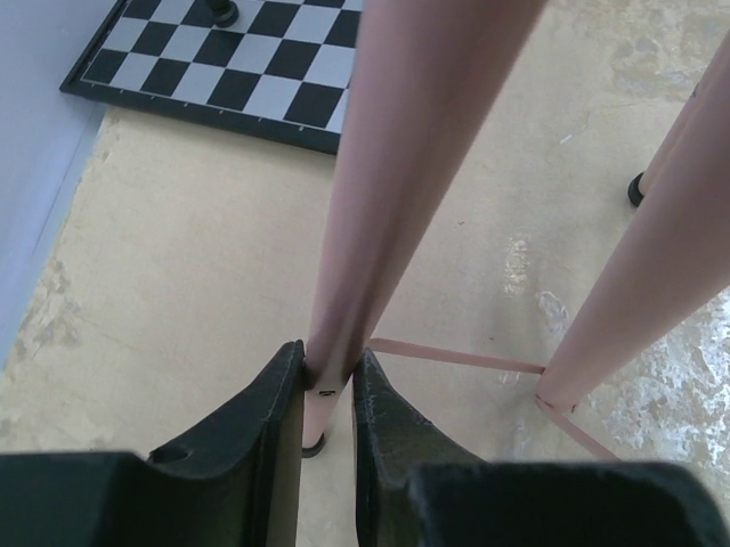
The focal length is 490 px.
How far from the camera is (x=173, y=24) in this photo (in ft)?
1.38

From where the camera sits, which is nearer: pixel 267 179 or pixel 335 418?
pixel 335 418

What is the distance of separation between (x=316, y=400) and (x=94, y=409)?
247mm

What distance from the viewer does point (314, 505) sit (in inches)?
10.53

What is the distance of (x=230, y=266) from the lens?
338mm

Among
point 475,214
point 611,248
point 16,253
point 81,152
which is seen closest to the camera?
point 611,248

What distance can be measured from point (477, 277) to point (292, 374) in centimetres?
19.8

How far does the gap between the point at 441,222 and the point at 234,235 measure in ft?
0.48

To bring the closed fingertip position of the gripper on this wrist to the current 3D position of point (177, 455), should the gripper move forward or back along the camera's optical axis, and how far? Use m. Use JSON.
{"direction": "back", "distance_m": 0.075}

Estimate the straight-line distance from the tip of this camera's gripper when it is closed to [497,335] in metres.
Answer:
0.16

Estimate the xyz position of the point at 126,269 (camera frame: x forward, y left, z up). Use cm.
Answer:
(35.7, 17.7, 0.3)

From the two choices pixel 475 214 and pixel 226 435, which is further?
pixel 475 214

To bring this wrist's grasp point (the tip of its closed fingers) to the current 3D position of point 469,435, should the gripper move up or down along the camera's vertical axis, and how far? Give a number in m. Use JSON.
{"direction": "down", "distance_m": 0.062}

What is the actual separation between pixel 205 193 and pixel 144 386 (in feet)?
0.48

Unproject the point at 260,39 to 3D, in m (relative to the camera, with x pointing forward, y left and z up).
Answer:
(0.387, 0.083, 0.186)

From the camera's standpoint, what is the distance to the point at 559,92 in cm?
33.1

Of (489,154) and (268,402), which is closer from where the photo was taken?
(268,402)

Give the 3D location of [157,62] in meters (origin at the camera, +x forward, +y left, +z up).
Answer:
(0.406, 0.174, 0.177)

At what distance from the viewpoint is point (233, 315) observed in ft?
1.06

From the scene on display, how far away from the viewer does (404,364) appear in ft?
0.94

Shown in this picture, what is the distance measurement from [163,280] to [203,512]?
32.9cm

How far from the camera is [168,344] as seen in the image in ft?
1.07

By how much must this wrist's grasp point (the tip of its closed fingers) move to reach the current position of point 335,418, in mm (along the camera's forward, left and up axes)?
(136, 6, -59)

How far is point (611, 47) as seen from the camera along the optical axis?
1.100 feet

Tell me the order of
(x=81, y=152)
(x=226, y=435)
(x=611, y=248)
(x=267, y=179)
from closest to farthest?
(x=226, y=435) → (x=611, y=248) → (x=267, y=179) → (x=81, y=152)

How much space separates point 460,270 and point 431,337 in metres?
0.04

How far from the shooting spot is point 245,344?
0.31 meters
